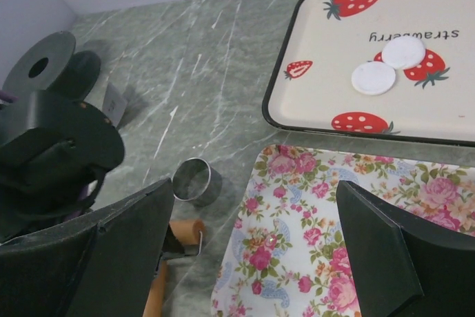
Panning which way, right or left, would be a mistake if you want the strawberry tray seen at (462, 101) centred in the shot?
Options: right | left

left

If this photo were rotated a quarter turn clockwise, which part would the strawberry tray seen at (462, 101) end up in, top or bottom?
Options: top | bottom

bottom

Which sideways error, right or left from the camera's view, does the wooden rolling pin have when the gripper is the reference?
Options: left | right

left

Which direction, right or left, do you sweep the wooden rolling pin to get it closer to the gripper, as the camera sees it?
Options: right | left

right

